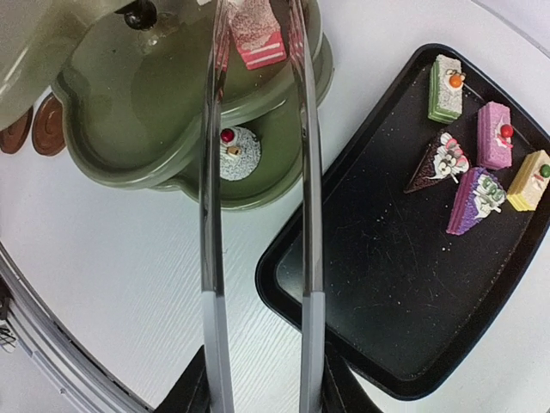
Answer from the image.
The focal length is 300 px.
If the camera panned right, would the pink cake located at x=495, y=131's distance from the centre of the view grow?
(A) yes (B) no
-> B
Poking the scratched black tray located at x=415, y=292 so it moves away from the image's vertical centre line: right or left side?
(A) right (B) left
-> B
